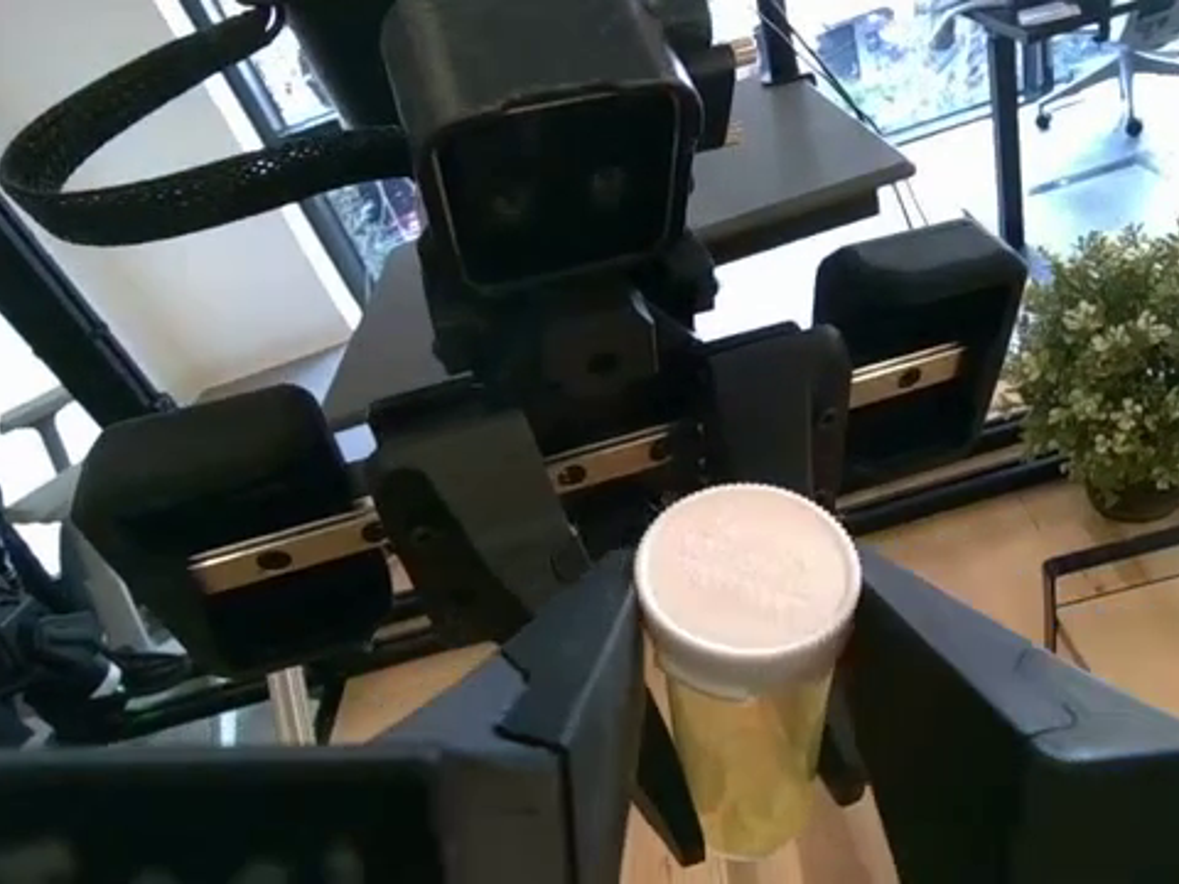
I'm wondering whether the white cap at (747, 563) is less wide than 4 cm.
yes
